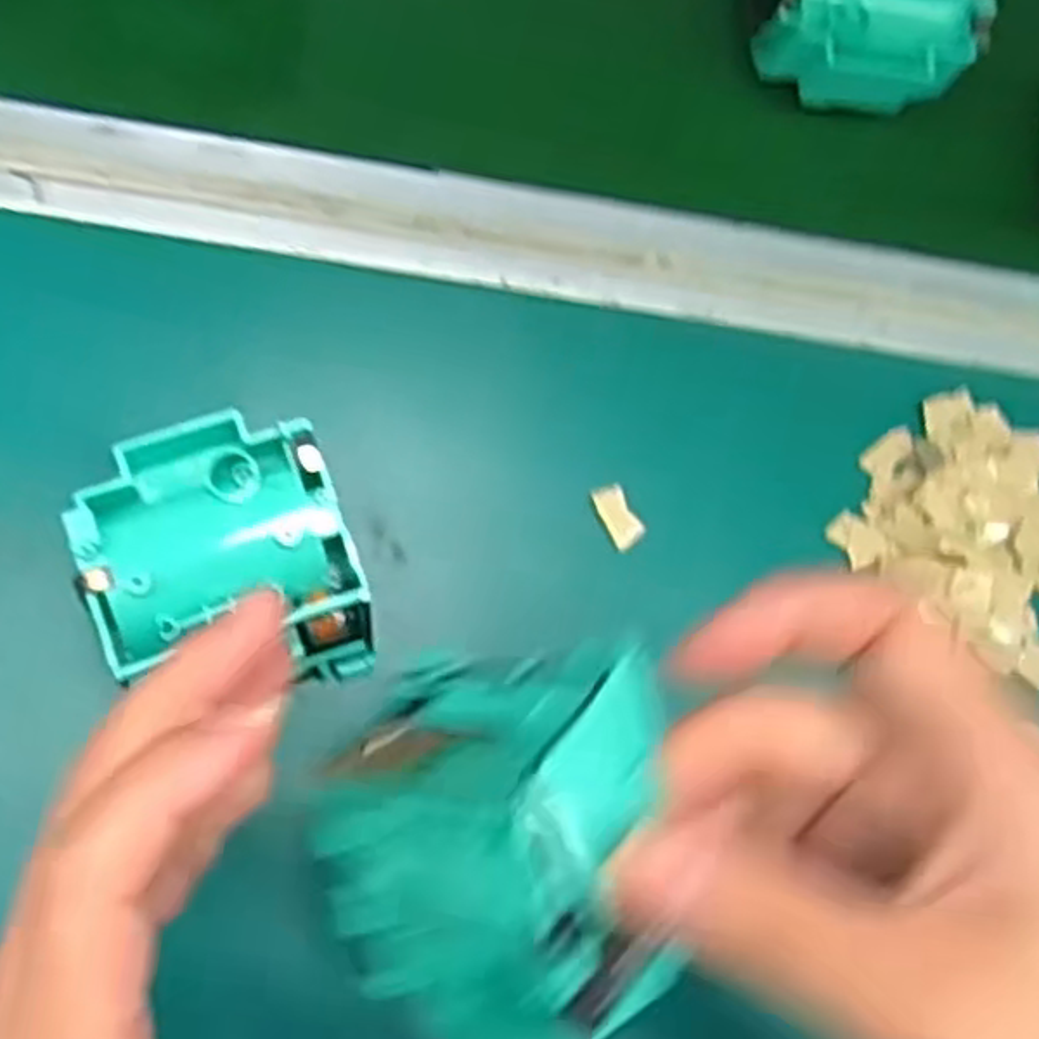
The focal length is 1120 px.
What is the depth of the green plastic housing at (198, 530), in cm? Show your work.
Edges: (67, 546), (355, 546)
Real size: about 8.3 cm
Size in pixels = 355 - 67 = 288 px
Distance from the camera = focal length * real size / size in pixels = 1120 * 8.3 / 288 = 32.3 cm
